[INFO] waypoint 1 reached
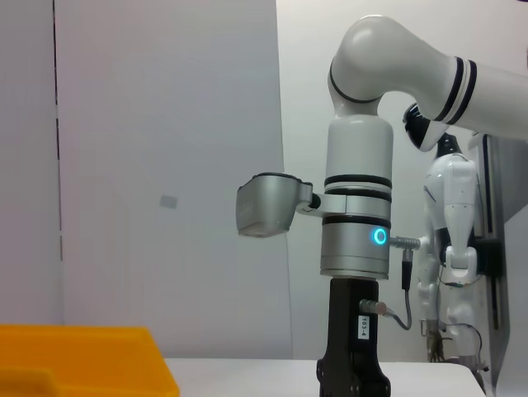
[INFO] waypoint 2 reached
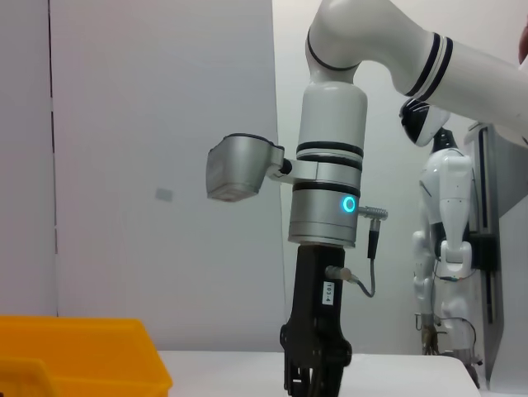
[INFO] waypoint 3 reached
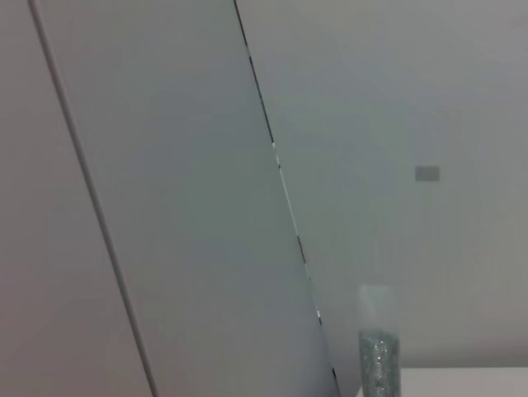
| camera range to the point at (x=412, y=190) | 674 mm |
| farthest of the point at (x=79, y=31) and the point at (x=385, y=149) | the point at (x=385, y=149) |
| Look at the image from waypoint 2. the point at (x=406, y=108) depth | 2007 mm |
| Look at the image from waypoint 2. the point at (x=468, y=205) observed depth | 1761 mm |
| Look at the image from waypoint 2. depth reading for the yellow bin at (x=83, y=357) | 513 mm |
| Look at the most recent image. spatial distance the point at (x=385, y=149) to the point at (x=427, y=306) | 226 mm |
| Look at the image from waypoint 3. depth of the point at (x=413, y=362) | 727 mm |
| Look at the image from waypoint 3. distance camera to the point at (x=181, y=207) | 466 mm |
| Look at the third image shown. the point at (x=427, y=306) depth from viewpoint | 701 mm |
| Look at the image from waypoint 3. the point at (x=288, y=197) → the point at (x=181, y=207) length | 299 mm |
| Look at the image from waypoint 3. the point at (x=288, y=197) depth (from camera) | 741 mm |
